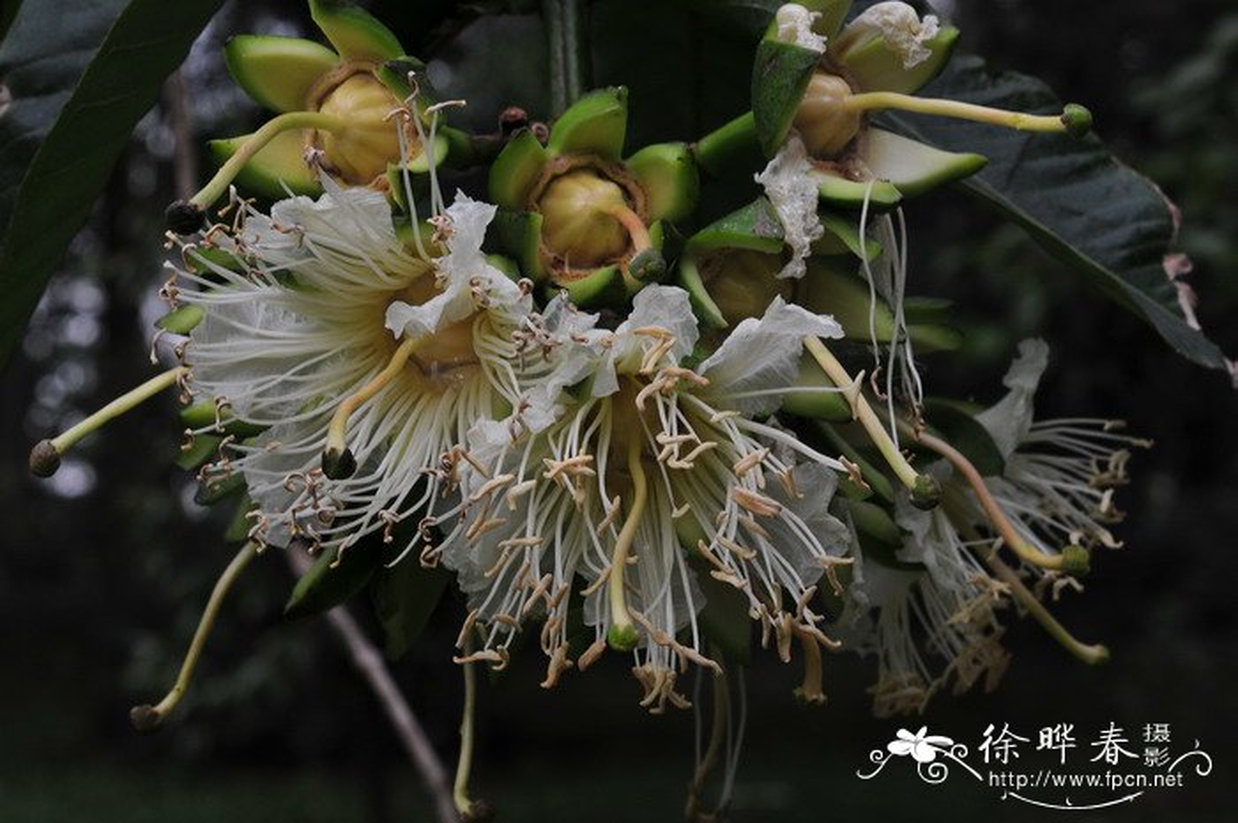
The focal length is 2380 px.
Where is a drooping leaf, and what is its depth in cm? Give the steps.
Position in the image: (1067, 199)
Endpoints: (939, 78), (1222, 358)
Size in pixels = √((1222 − 939)² + (358 − 78)²) = 398 px
Actual size ≈ 7.2 cm
Depth = focal length × actual size / size in pixels = 2380 × 7.2 / 398 = 43.1 cm
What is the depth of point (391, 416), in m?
0.387
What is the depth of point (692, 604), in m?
0.380
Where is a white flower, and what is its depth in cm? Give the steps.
Position in the image: (649, 496)
Endpoints: (476, 620), (837, 330)
Size in pixels = √((837 − 476)² + (620 − 330)²) = 463 px
Actual size ≈ 7.3 cm
Depth = focal length × actual size / size in pixels = 2380 × 7.3 / 463 = 37.5 cm
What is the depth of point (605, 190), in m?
0.377
